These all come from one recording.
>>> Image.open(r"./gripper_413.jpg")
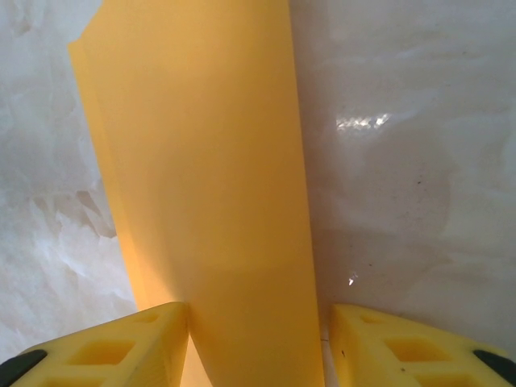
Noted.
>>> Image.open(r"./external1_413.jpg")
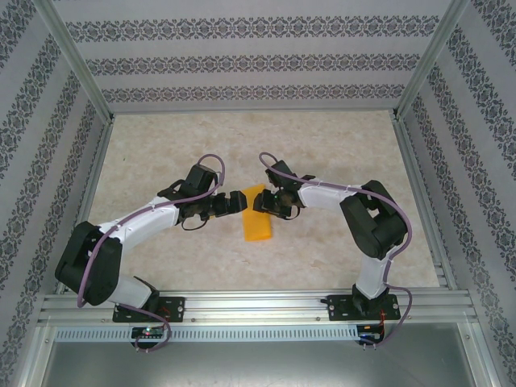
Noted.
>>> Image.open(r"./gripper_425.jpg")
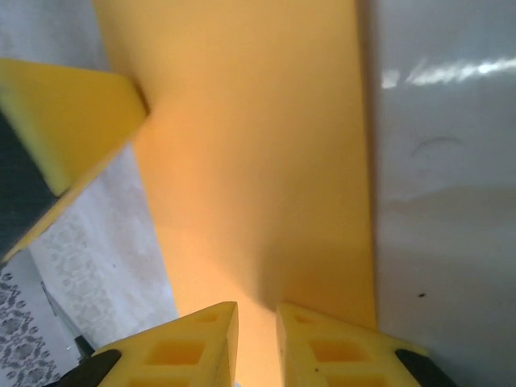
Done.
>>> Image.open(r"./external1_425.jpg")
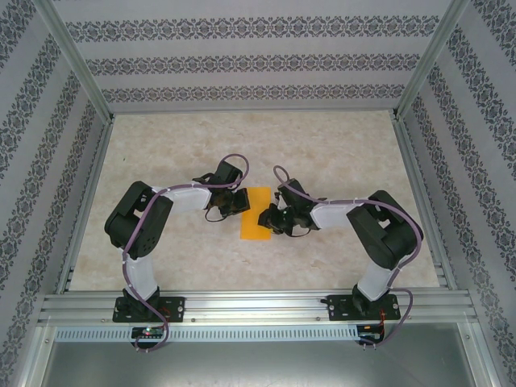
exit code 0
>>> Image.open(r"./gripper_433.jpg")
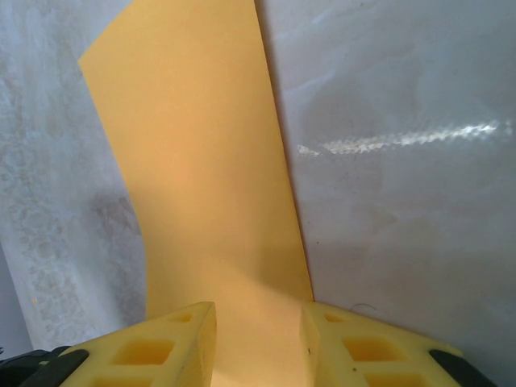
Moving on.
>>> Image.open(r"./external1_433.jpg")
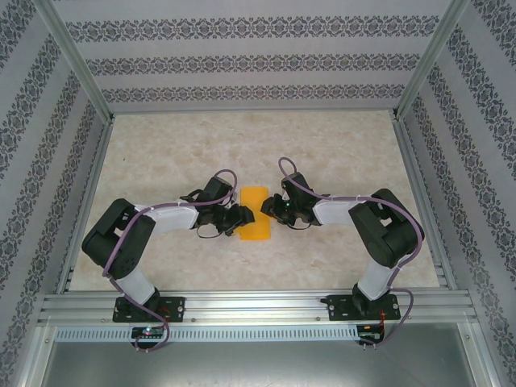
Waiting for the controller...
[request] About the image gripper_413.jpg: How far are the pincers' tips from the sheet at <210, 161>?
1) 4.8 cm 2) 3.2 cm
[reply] 1
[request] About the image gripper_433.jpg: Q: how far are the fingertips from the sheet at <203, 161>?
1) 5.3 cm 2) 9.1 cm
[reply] 1
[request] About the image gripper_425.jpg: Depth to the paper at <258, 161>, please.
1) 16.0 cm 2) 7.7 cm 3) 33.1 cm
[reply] 2
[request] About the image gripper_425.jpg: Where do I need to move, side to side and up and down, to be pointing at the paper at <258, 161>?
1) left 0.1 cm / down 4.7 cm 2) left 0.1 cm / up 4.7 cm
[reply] 2
